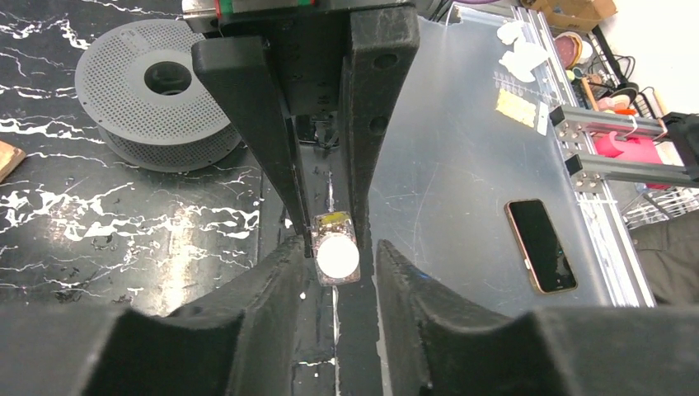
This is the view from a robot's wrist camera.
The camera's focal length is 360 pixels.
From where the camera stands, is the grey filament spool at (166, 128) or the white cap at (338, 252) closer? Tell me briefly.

The white cap, by the look of it.

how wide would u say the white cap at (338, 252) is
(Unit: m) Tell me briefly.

Somewhere near 0.016 m.

